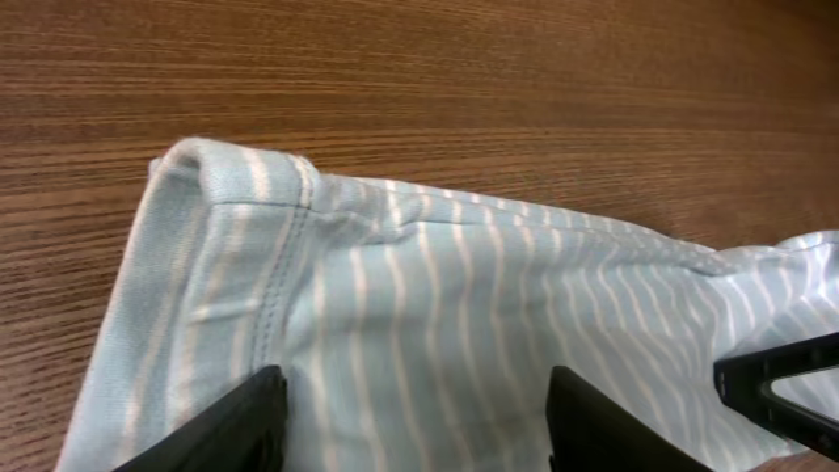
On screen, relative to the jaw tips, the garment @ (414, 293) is higher.
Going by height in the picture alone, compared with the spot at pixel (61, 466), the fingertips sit higher.
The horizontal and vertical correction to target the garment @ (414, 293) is 0.1 centimeters to the left and 0.4 centimeters up.
